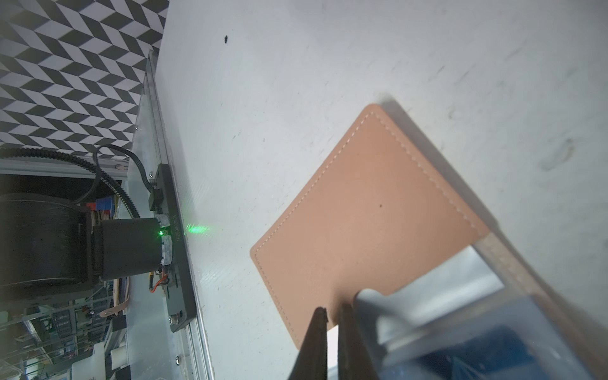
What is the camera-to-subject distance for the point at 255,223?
14.7 cm

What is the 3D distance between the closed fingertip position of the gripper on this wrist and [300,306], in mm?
19

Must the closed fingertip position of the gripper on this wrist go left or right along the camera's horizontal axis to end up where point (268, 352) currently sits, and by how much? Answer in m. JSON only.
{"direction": "left", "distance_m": 0.030}

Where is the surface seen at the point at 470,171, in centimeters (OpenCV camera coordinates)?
(5.0, -0.7, 6.8)

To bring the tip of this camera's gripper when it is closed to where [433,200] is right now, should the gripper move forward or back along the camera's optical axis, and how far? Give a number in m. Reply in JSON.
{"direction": "back", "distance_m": 0.022}

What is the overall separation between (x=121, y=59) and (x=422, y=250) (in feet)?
1.819

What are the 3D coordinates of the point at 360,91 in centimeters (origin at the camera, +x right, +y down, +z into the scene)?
(2.1, -4.2, 9.1)

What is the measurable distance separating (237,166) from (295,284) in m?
0.096

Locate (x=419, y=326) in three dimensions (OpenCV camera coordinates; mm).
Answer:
(39, 44, 77)

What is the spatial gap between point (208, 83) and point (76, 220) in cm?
18.7

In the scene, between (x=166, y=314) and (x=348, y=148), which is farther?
(x=166, y=314)

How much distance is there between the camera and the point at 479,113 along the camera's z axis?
6.6cm

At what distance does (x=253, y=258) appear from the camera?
13.7cm

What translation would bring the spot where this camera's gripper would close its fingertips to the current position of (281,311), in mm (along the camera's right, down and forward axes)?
(-18, 11, 26)

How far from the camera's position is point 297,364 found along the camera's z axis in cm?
6.5

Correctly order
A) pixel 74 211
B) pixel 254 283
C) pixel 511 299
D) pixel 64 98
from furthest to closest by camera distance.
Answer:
pixel 64 98 > pixel 74 211 > pixel 254 283 > pixel 511 299

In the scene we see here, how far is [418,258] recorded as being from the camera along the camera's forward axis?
77 millimetres

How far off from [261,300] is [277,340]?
2.5cm

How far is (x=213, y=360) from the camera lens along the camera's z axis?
0.200 m

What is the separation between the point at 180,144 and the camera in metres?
0.266

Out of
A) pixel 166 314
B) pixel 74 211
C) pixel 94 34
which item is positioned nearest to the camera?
pixel 74 211

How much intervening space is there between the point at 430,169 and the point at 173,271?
0.285 m

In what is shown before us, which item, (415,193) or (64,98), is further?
(64,98)

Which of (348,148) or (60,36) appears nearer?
(348,148)

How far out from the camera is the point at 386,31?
85 mm

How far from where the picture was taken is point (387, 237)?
0.273ft

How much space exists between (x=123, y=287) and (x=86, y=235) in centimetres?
39.3
